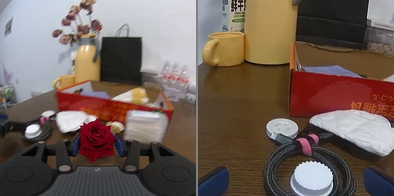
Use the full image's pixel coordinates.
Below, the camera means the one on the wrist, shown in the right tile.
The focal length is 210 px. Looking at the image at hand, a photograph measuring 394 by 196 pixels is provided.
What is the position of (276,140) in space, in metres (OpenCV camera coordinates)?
(-0.023, 0.049, 0.243)

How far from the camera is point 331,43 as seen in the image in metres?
0.653

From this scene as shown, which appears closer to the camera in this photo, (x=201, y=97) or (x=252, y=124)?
(x=252, y=124)

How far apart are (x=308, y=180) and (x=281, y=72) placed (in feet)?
1.121

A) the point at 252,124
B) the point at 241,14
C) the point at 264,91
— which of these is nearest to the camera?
the point at 252,124

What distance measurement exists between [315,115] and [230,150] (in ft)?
0.402

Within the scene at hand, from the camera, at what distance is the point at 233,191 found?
178 millimetres

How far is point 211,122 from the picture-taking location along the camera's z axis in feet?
0.919

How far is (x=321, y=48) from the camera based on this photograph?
0.486 metres

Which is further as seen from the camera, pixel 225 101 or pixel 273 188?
pixel 225 101

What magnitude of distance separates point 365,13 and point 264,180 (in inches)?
23.49

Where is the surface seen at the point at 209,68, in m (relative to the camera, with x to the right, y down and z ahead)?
(-0.215, -0.078, 0.499)

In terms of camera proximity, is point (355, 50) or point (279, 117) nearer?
point (279, 117)

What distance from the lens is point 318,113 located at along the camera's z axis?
11.98 inches

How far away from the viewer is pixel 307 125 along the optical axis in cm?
26.7

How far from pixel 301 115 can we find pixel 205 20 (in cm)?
64.2

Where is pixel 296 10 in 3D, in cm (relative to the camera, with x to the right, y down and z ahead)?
(0.2, -22.7, 52.0)

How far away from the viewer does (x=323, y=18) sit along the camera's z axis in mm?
628

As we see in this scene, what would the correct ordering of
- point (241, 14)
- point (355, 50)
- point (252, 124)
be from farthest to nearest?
point (241, 14) → point (355, 50) → point (252, 124)

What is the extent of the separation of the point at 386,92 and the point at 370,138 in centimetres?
9.3

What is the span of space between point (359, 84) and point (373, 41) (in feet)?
1.407

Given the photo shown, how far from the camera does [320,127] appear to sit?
26.1 centimetres

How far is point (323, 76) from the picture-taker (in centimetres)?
27.8
